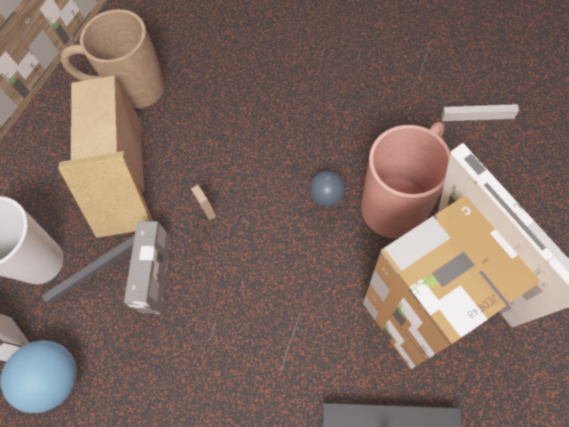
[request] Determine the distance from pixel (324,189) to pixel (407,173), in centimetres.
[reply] 9.6
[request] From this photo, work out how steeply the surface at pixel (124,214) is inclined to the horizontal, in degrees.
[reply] 66
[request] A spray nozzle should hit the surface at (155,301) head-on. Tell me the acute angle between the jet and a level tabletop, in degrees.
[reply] 0
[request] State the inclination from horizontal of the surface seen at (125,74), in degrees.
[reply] 89
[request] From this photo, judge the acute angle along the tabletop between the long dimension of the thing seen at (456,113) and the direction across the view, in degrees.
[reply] 0
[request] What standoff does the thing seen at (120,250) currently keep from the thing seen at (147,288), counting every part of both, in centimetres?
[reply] 0.5
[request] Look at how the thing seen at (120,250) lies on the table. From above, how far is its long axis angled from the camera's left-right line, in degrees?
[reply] 35
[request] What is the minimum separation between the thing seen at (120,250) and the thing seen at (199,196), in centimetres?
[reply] 7.1
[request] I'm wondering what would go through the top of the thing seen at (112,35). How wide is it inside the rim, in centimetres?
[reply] 6.6
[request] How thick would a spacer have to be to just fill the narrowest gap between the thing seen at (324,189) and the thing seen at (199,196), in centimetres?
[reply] 10.8
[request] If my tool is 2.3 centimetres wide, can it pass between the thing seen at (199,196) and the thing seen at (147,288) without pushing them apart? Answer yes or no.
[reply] Yes.
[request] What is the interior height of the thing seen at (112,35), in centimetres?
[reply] 9.4
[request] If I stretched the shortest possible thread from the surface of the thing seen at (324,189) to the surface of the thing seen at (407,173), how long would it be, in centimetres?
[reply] 2.0
